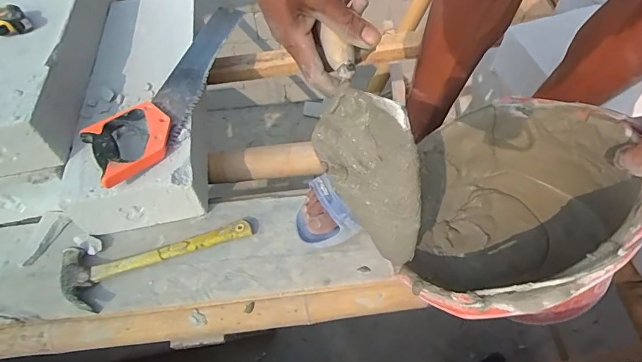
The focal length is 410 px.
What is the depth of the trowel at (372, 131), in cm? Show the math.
Edges: (319, 27), (412, 259)
Actual size across the view ≈ 22.2 cm
Apparent size = sqrt((412 - 319)^2 + (259 - 27)^2) = 250 px
Depth = focal length * actual size / apparent size = 410 * 22.2 / 250 = 36.4 cm
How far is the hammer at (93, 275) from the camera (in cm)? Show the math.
Edges: (61, 264), (253, 233)
Actual size across the view ≈ 29.5 cm
Apparent size = sqrt((253 - 61)^2 + (264 - 233)^2) = 194 px
Depth = focal length * actual size / apparent size = 410 * 29.5 / 194 = 62.3 cm
